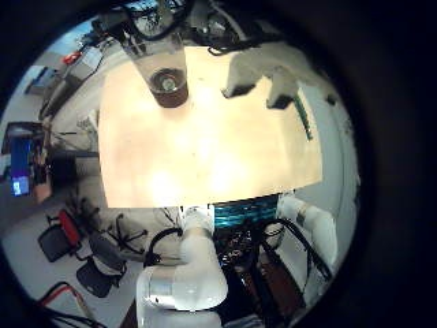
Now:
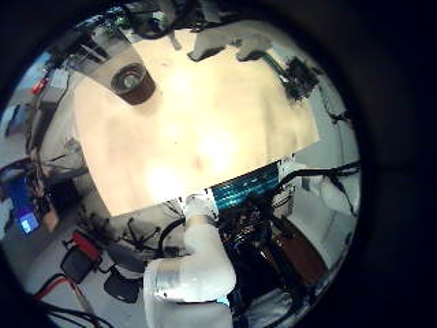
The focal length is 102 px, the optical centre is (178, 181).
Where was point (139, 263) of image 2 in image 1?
[118, 261]
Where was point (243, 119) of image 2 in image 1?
[258, 148]
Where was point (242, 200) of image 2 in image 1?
[239, 222]
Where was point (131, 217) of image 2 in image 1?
[121, 214]
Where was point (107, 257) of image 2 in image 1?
[87, 245]
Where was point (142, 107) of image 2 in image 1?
[170, 112]
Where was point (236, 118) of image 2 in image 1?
[252, 146]
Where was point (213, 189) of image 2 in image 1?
[215, 206]
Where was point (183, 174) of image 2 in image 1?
[191, 185]
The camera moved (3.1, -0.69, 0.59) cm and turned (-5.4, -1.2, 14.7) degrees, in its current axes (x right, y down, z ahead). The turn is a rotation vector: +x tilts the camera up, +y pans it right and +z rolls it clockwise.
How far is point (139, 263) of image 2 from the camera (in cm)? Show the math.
Same point in image 1: (118, 261)
Lens distortion: too large to triangulate
Estimated depth ~ 83.3 cm
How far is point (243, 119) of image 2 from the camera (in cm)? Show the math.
Same point in image 1: (258, 148)
Lens distortion: too large to triangulate
Estimated depth ~ 26.6 cm
